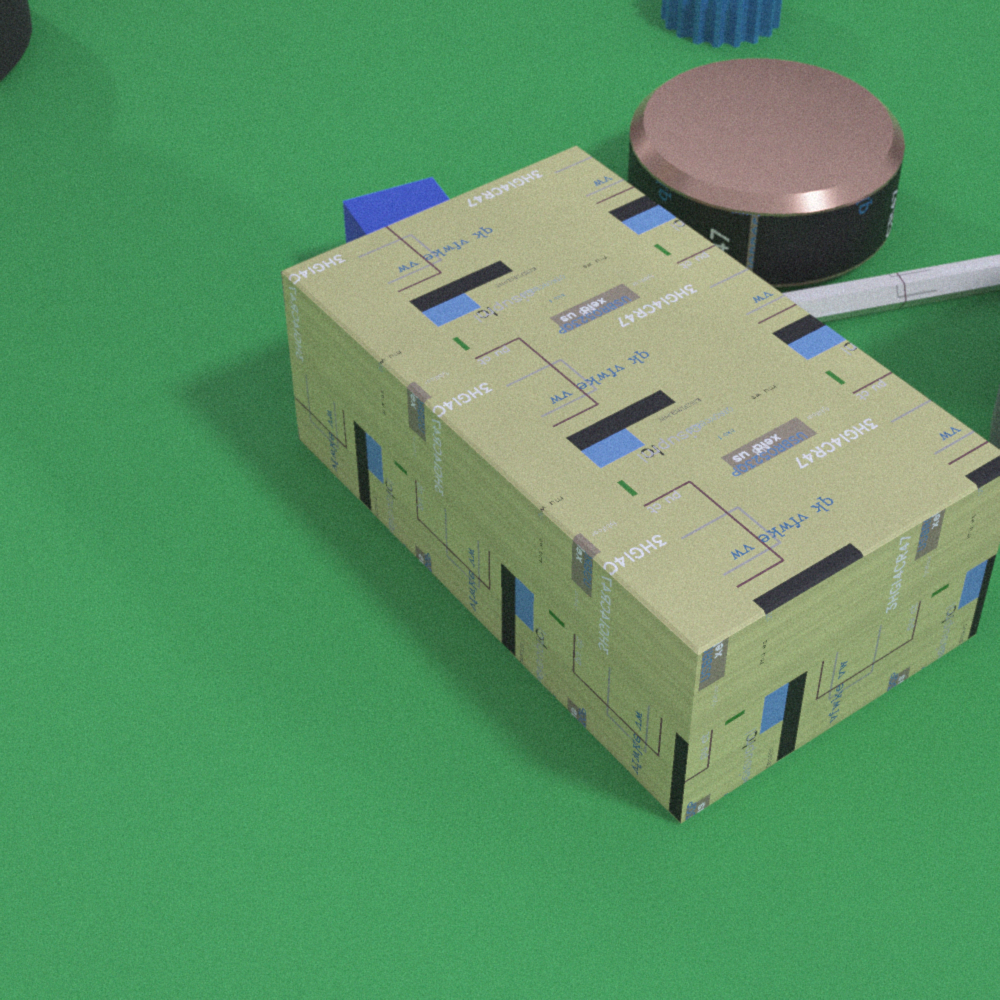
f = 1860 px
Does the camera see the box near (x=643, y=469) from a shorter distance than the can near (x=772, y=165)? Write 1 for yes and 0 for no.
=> 1
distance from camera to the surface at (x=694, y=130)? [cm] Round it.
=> 57 cm
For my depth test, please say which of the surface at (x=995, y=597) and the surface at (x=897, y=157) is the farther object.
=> The surface at (x=897, y=157)
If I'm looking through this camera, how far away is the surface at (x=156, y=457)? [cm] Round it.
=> 52 cm
